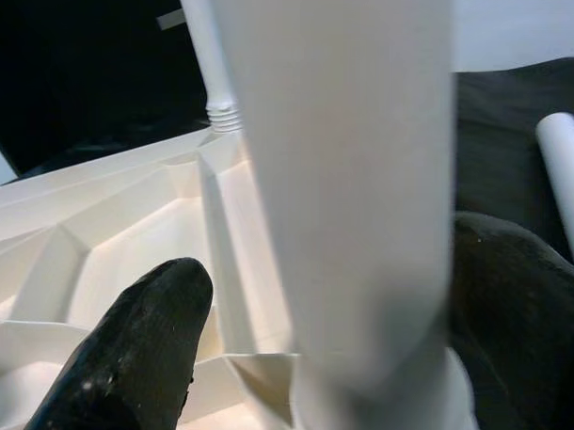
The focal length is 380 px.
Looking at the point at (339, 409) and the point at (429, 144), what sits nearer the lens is the point at (429, 144).
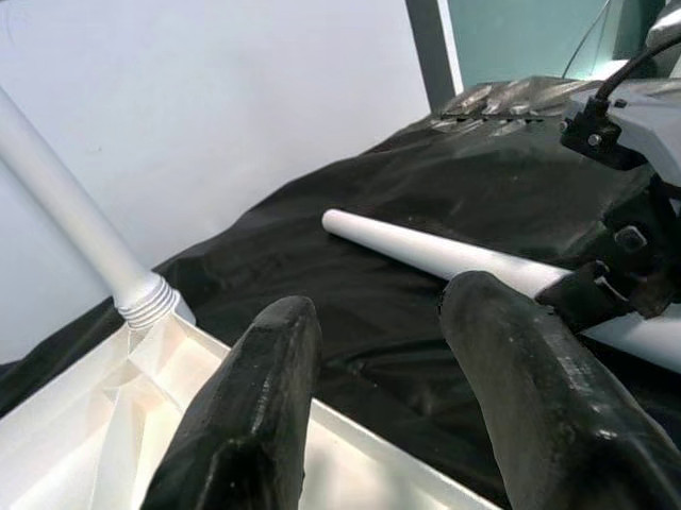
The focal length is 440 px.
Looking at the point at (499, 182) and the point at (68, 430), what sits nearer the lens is the point at (68, 430).
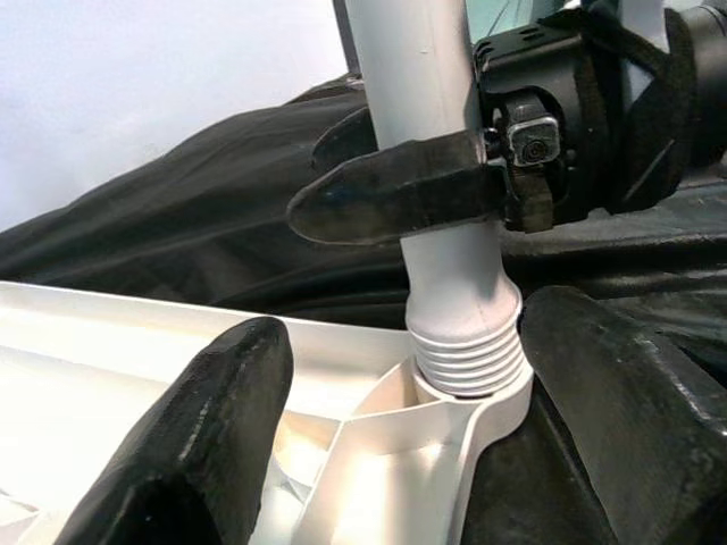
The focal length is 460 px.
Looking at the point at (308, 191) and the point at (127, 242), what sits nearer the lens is the point at (308, 191).
